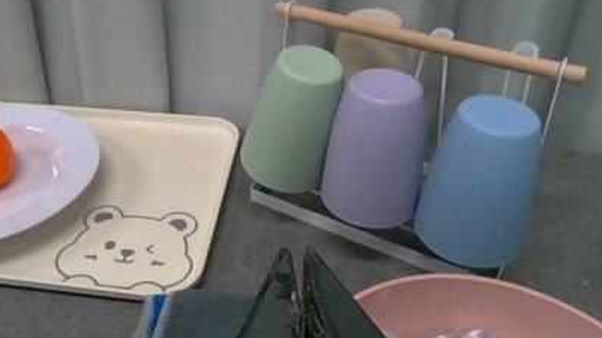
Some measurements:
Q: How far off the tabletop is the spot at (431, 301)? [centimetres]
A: 8.9
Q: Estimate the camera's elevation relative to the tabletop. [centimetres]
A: 35.9
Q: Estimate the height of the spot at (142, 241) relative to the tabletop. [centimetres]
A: 0.0
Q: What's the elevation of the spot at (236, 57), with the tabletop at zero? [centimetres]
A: 9.2
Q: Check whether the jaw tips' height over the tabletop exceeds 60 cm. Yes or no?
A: no
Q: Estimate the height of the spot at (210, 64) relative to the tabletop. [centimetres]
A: 7.8
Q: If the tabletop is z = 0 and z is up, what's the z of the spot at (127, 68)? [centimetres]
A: 7.5
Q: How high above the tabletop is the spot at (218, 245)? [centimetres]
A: 0.0
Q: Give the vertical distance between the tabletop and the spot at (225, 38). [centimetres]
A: 11.3
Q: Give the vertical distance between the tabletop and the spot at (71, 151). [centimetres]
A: 2.9
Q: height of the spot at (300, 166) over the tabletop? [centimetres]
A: 8.4
